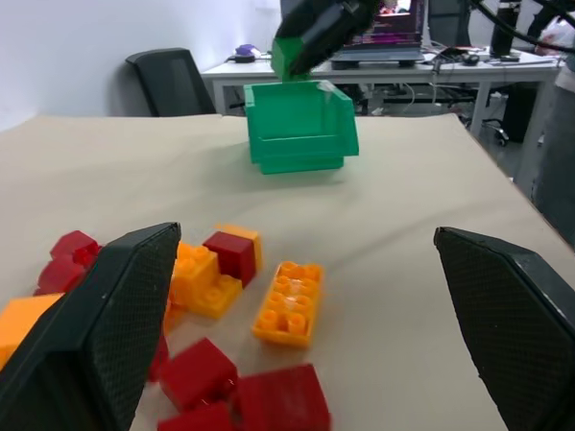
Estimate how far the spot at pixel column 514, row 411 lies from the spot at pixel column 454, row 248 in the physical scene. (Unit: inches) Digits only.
1.5
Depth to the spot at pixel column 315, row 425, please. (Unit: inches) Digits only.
6.3
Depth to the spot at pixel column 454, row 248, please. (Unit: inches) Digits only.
3.7
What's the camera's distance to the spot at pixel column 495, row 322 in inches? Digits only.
3.0
